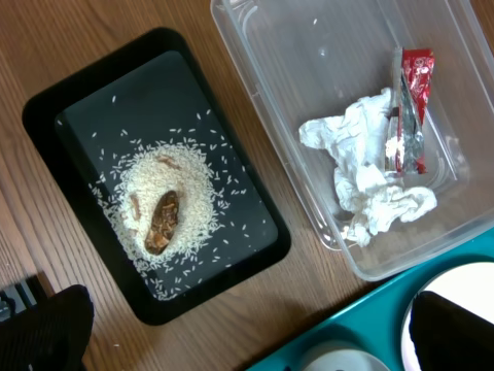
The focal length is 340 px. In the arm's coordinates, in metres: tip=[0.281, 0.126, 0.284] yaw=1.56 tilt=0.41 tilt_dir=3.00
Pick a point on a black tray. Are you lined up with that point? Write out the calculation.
Black tray: at (147, 75)
Spot straight below the gripper: (237, 203)
Offset right in the image ≈ -0.102 m
Offset up in the image ≈ 0.140 m
Image right, in the arm's axes = (cos(yaw), sin(yaw)) = (cos(1.56), sin(1.56)) = (0.011, 1.000)
Image up, in the arm's axes = (-sin(yaw), cos(yaw)) = (-1.000, 0.011)
Move = offset right × image right + offset up × image up = -0.102 × (0.011, 1.000) + 0.140 × (-1.000, 0.011) = (-0.141, -0.100) m
Goal = tip + move = (0.281, 0.126) + (-0.141, -0.100) = (0.140, 0.026) m
Length of the move = √((-0.141)² + (-0.100)²) = 0.173 m
Lined up (within 0.02 m)? 0.173 ≥ 0.02, so no
